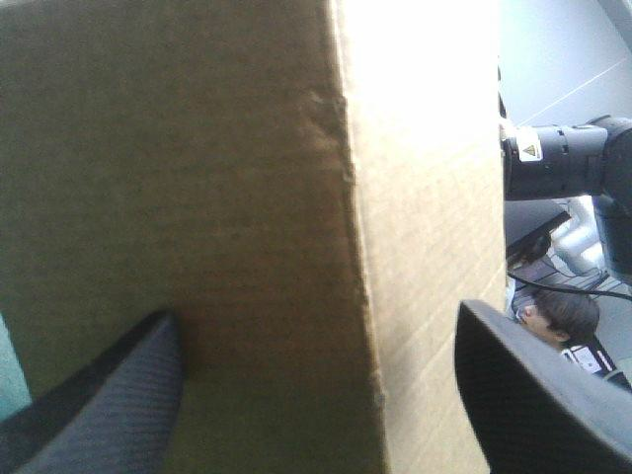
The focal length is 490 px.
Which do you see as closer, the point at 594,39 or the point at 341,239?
the point at 341,239

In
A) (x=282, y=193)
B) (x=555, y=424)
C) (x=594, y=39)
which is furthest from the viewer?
(x=594, y=39)

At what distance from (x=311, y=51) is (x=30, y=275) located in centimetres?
9.4

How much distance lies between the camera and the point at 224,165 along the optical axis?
0.106 metres

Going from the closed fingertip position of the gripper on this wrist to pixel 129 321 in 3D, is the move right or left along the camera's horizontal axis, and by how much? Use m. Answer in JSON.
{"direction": "left", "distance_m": 0.047}

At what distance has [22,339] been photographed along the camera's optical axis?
135 millimetres

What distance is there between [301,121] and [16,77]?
0.236 feet

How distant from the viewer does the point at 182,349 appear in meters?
0.118

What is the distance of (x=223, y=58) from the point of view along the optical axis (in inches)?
3.98

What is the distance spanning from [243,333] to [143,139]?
0.164ft

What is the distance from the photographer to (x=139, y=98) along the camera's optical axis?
0.109 meters

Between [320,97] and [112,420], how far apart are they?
0.069m

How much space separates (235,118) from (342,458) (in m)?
0.082

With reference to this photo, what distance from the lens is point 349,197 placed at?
0.329 ft

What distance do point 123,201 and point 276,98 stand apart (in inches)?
1.79

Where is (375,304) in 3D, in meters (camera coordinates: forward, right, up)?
(0.109, 0.014, -0.020)

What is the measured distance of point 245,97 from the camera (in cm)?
10.1

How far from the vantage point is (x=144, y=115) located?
0.109m

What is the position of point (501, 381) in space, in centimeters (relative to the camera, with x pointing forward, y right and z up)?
(9.5, 3.6, -3.2)

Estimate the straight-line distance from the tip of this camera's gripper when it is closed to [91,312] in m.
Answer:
0.058

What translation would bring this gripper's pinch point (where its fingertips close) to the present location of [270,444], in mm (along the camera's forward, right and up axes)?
(0, -12, -25)

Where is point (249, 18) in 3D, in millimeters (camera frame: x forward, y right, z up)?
(98, -13, 39)

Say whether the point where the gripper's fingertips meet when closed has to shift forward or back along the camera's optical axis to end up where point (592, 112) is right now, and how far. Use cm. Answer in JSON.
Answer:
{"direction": "forward", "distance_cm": 175.0}

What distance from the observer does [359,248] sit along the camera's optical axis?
4.05 inches

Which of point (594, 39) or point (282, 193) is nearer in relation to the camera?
point (282, 193)

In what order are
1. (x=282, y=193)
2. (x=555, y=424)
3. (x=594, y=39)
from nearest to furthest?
(x=555, y=424) → (x=282, y=193) → (x=594, y=39)
